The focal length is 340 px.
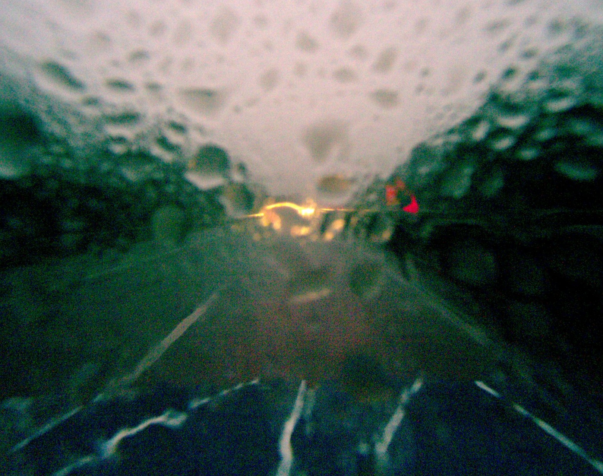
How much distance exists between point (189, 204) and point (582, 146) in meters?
46.3

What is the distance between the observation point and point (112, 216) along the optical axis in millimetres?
37666

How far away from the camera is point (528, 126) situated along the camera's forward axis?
41.7 metres

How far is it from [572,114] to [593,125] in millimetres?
2591

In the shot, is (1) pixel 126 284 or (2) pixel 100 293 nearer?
(2) pixel 100 293

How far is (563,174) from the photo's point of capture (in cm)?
4086

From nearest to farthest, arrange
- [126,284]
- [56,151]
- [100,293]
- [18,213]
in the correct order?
1. [100,293]
2. [126,284]
3. [18,213]
4. [56,151]

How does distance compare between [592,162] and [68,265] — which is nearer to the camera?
[68,265]

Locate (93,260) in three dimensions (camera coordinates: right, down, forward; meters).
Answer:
(-7.62, 0.79, 12.66)

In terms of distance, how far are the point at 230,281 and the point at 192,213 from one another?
113 feet

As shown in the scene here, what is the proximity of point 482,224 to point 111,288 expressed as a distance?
8499 mm

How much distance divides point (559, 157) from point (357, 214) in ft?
100

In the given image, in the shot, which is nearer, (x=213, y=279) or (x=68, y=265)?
(x=213, y=279)

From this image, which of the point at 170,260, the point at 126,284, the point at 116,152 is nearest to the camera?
the point at 126,284

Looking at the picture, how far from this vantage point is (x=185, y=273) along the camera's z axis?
30.8ft

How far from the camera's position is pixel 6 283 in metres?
8.96

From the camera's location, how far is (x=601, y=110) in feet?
142

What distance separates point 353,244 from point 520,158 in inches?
1534

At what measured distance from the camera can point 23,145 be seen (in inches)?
1269

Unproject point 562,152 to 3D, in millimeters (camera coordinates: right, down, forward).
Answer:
(32550, -10691, 41051)

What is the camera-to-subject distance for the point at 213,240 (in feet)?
64.2

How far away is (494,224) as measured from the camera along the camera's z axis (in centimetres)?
686

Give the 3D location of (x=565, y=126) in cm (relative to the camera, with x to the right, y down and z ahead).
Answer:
(3120, -1317, 3872)
